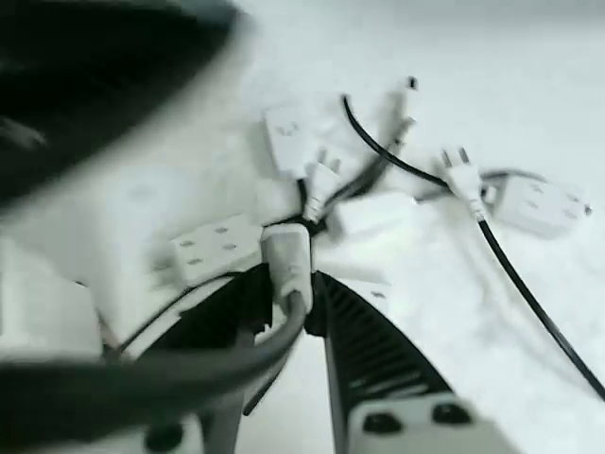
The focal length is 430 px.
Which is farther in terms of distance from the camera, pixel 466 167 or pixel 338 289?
pixel 466 167

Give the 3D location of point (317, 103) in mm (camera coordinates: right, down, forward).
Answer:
(5, -96, 331)

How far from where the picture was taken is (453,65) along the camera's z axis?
345 millimetres

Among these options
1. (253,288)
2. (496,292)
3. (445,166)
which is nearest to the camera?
(253,288)

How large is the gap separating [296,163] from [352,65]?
0.372 feet

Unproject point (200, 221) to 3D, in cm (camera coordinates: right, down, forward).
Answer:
(-7.5, -0.4, 29.0)

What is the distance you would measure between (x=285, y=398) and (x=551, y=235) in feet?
0.642

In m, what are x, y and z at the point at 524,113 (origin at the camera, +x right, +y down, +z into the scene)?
(0.162, -0.086, 0.325)

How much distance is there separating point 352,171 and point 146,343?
176 millimetres

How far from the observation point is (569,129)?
0.318 m

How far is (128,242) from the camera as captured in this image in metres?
0.284

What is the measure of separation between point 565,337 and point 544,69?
212 mm

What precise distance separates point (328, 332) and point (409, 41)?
0.318 m

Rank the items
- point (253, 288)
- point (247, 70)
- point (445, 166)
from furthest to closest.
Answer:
point (247, 70)
point (445, 166)
point (253, 288)

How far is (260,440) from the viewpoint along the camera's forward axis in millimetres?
236

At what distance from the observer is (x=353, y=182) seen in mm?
297

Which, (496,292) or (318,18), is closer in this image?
(496,292)

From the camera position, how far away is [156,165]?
1.011ft

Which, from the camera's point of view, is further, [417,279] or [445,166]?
[445,166]

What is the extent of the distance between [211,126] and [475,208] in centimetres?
19.8

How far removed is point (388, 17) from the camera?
368 millimetres

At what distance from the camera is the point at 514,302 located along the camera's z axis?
0.875ft

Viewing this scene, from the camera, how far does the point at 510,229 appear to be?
0.921 ft
